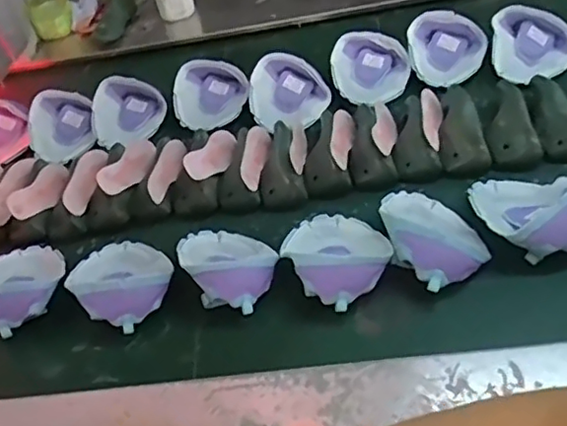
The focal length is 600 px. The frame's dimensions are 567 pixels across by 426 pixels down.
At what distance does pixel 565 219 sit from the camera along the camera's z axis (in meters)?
0.758

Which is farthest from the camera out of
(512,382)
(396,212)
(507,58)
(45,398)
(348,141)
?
(507,58)

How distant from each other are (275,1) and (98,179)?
63.8 centimetres

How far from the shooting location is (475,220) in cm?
82.2

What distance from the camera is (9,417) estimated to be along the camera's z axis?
0.711m

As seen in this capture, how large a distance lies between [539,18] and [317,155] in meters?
0.507

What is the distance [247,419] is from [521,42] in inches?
32.41

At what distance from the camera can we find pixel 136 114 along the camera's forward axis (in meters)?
1.103

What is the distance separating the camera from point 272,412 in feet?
2.171

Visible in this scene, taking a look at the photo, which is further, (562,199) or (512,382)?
(562,199)

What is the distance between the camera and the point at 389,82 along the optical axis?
1.089 metres

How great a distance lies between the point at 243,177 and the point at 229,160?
91 mm

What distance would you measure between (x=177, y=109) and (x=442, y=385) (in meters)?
0.677

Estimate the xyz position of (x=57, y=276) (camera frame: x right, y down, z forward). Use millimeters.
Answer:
(-318, 90, 831)

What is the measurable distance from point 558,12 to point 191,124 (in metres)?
0.700

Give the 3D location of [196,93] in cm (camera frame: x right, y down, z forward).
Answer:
(-16.1, -22.2, 109.9)

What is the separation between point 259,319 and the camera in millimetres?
771

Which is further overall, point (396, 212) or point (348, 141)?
point (348, 141)

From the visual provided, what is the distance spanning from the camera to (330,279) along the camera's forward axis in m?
0.730

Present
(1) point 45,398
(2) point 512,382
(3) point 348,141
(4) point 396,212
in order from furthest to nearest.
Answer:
1. (3) point 348,141
2. (4) point 396,212
3. (1) point 45,398
4. (2) point 512,382

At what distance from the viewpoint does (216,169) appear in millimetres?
952

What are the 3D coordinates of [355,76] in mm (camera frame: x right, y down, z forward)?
(132, -250, 1100)

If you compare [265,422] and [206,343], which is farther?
[206,343]
